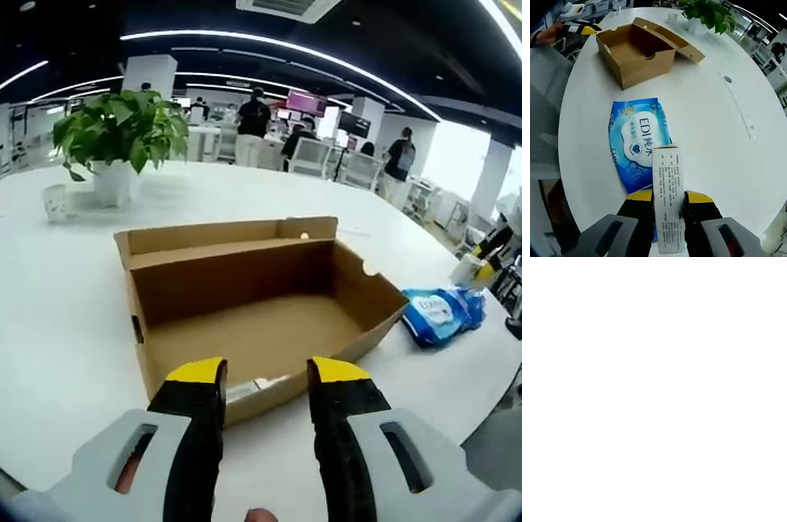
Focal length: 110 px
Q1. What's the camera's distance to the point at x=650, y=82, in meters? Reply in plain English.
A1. Along the camera's viewing axis, the point at x=650, y=82 is 0.301 meters out.

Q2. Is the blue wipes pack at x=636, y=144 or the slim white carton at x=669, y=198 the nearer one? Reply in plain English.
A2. Of the blue wipes pack at x=636, y=144 and the slim white carton at x=669, y=198, the shallower in depth is the slim white carton.

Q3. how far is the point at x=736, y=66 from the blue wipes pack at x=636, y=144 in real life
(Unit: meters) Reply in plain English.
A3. Measured in 3D, the distance from the blue wipes pack at x=636, y=144 to the point at x=736, y=66 is 0.623 meters.

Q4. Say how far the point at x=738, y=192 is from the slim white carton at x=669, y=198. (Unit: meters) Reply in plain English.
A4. Measured point to point, the point at x=738, y=192 and the slim white carton at x=669, y=198 are 0.279 meters apart.

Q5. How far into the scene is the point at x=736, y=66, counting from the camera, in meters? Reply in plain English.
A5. The camera sees the point at x=736, y=66 at a depth of 0.432 meters.

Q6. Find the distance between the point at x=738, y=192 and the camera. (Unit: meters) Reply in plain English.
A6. Judging by eye, the point at x=738, y=192 is 0.219 meters from the camera.

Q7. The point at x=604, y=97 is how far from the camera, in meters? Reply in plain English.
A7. The point at x=604, y=97 sits 0.270 meters from the camera.

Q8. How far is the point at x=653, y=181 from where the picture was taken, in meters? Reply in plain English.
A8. The z-distance from the camera to the point at x=653, y=181 is 0.090 meters.

